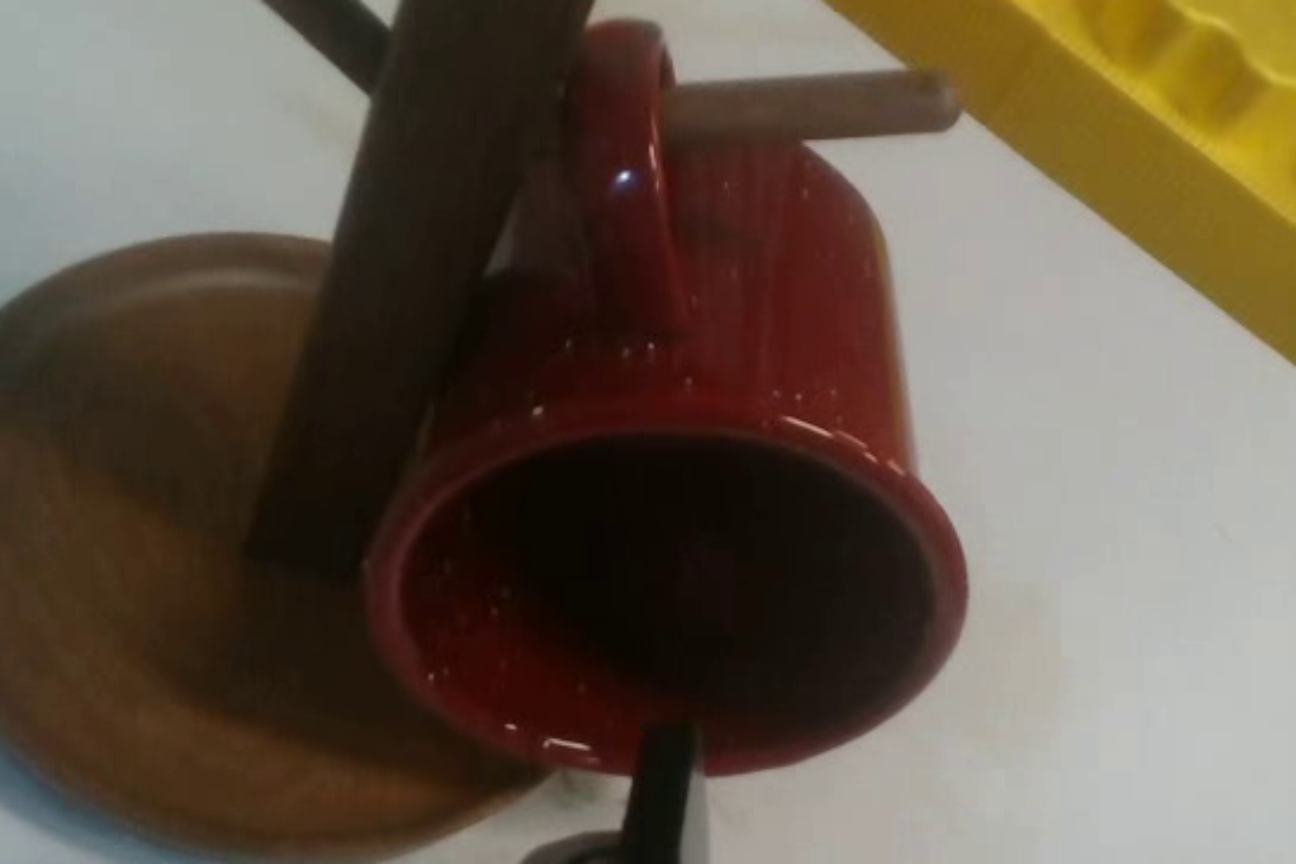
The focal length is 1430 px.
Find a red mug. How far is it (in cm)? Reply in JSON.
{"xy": [659, 517], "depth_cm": 29.8}
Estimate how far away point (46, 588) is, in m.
0.263
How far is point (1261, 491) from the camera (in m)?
0.454
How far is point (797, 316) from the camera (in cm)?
22.5
